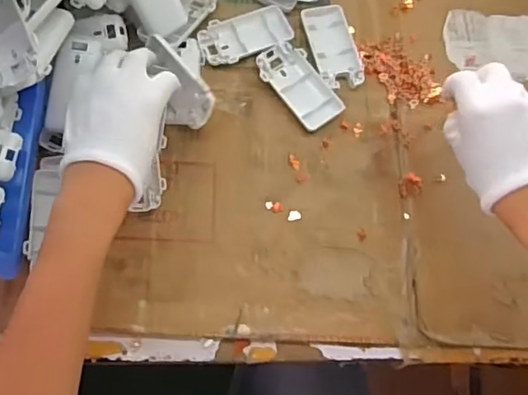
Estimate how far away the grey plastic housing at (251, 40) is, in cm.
58.4
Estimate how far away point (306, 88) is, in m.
0.56
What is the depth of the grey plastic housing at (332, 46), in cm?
57.7
